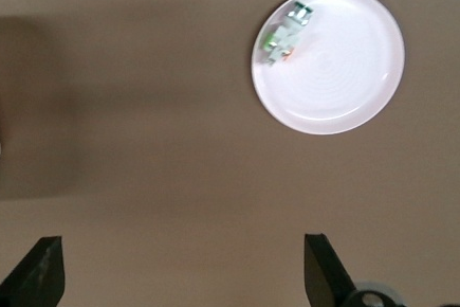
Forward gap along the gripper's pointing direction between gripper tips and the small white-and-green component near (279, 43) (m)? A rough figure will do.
About 0.33 meters along the axis.
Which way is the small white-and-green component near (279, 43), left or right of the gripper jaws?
Right, judging by the image.
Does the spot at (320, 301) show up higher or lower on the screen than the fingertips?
The spot at (320, 301) is lower in the camera image.
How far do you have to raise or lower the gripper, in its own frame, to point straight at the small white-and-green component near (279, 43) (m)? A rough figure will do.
Move 0.08 meters up.
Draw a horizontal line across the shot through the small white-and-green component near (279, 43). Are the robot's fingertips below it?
Yes.
